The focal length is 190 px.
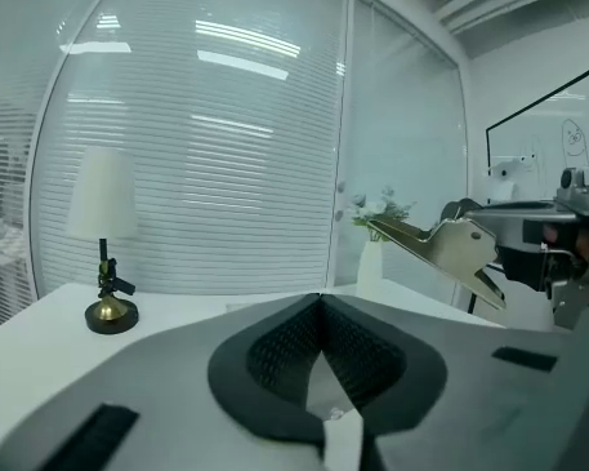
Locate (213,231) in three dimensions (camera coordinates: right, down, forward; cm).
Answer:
(-25.4, -0.7, 60.2)

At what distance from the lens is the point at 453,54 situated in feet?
2.696

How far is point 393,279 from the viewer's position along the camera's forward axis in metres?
0.891

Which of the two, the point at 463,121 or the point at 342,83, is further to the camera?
the point at 463,121

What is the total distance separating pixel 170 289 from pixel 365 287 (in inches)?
23.71

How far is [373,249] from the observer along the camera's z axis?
55.1cm

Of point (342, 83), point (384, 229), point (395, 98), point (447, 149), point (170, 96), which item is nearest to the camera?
point (384, 229)

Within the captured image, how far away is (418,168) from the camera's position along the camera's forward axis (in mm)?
831

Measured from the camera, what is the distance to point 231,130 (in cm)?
55.7

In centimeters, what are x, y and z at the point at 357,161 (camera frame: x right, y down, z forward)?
(25.0, -29.1, 70.9)

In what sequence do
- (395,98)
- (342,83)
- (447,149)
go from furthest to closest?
1. (447,149)
2. (395,98)
3. (342,83)

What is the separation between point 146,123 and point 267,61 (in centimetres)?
46.3

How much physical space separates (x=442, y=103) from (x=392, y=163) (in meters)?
0.713

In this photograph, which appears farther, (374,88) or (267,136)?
(374,88)

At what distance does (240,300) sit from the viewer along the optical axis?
615mm

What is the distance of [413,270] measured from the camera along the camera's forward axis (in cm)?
93.0

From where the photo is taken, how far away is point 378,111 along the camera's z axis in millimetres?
704

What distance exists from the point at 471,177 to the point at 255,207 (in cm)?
145.7

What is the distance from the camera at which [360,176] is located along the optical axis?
2.371 ft

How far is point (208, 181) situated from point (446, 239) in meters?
0.609

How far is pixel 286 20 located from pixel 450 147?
1176 mm

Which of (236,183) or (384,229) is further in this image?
(236,183)

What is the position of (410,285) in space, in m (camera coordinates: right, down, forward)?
(0.611, 0.292, 0.944)
